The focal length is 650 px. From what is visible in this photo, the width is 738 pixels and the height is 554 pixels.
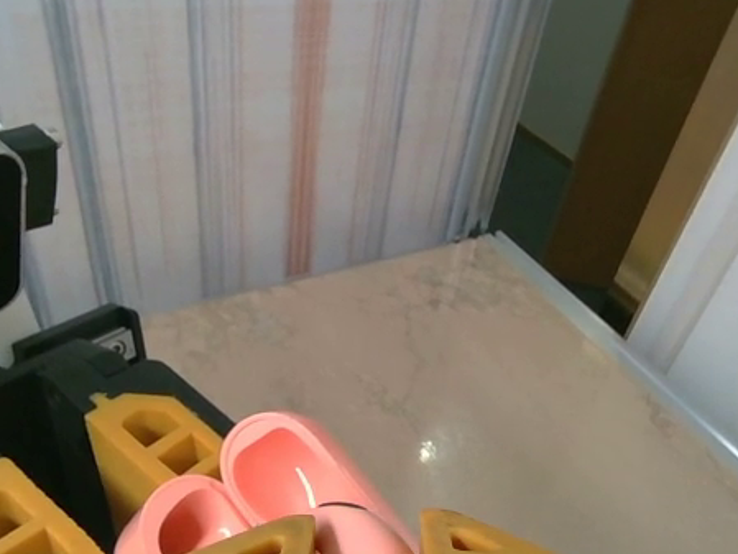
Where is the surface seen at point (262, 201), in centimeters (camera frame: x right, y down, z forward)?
(-12.0, -8.4, 73.2)

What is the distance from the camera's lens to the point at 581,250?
1956 mm

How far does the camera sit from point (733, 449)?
2.001ft

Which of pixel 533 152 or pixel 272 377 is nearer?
pixel 272 377

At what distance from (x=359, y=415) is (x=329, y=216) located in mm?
288

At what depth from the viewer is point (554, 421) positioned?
24.02 inches

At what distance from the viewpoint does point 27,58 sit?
0.535m

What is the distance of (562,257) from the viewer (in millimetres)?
1983

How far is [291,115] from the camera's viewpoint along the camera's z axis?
68.8 centimetres

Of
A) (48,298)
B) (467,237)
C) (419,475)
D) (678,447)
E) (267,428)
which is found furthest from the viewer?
(467,237)

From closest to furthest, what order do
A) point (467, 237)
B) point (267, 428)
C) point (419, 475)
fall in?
point (267, 428), point (419, 475), point (467, 237)

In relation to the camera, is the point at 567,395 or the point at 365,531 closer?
the point at 365,531

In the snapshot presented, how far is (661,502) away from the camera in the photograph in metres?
0.549

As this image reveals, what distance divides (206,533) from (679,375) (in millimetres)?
743

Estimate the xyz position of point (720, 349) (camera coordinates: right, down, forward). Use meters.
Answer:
(0.380, 0.078, 0.695)

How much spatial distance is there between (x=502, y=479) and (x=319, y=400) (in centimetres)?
17.8

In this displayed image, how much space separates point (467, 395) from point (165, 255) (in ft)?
1.171

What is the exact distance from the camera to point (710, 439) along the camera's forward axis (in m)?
0.614

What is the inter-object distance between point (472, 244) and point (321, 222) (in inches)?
7.78

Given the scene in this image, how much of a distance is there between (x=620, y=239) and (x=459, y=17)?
1366 millimetres

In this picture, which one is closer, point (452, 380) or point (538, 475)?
point (538, 475)

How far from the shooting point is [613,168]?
1819mm

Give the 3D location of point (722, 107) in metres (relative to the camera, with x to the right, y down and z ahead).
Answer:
(0.345, -0.165, 0.640)
